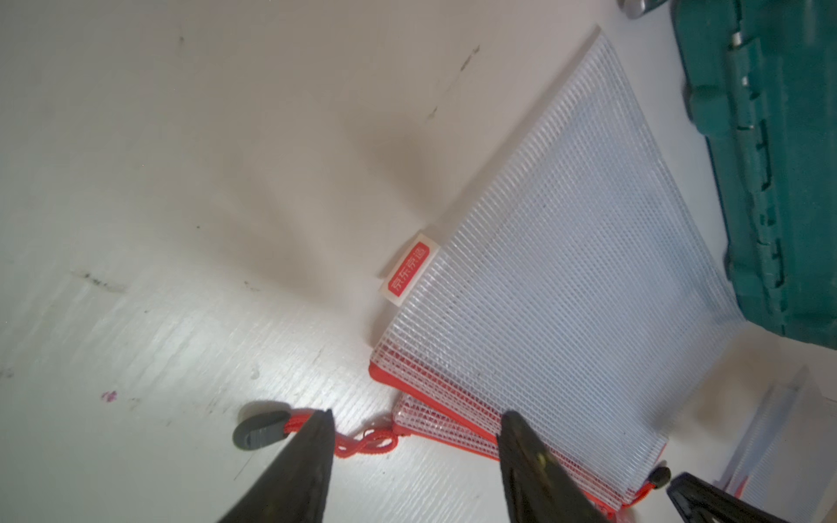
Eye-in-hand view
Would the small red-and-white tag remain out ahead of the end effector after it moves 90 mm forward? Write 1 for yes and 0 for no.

0

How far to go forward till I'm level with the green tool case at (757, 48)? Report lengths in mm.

84 mm.

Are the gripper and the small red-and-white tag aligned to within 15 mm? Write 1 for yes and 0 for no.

0

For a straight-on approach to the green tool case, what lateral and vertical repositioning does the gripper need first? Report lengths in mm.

142 mm to the right; 107 mm up.

